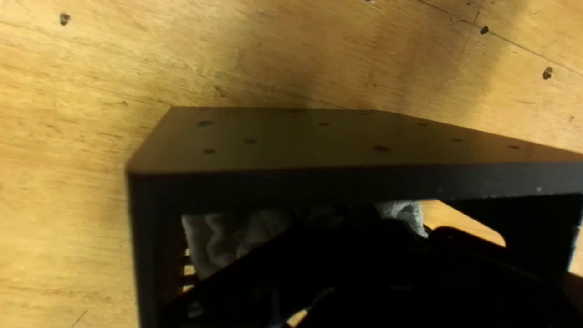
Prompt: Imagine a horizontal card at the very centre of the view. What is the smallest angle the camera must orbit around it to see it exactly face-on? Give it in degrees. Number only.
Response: 21

